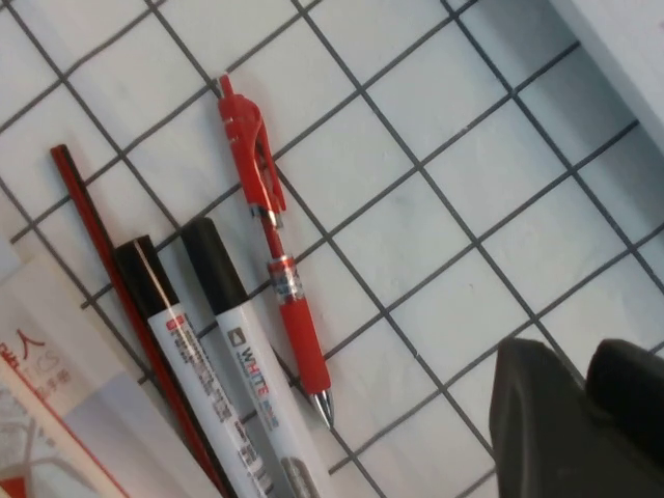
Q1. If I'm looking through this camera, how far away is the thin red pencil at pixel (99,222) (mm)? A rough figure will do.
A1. About 260 mm.

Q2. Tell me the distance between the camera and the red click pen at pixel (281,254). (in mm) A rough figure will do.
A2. About 251 mm.

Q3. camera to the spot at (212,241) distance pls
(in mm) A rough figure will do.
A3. About 251 mm.

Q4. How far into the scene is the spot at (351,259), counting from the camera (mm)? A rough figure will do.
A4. About 261 mm.

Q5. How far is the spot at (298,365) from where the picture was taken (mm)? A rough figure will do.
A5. About 257 mm.

